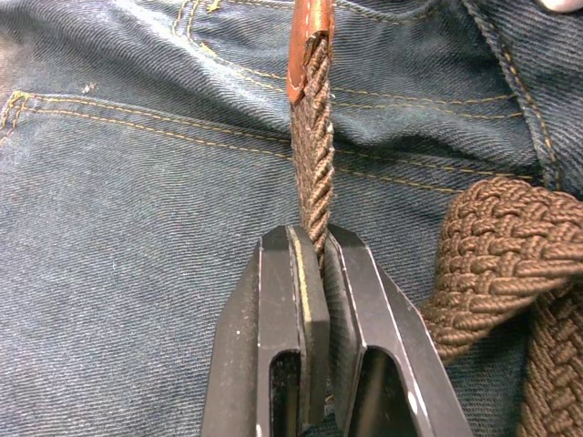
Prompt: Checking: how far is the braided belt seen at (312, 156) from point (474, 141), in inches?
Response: 1.9 in

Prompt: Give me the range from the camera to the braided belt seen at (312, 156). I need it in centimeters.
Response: 8.1 cm

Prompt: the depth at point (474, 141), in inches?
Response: 3.8 in

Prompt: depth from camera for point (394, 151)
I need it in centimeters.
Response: 10.7 cm

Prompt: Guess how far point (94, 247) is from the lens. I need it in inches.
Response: 4.7 in

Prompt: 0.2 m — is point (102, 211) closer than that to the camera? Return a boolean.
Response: true

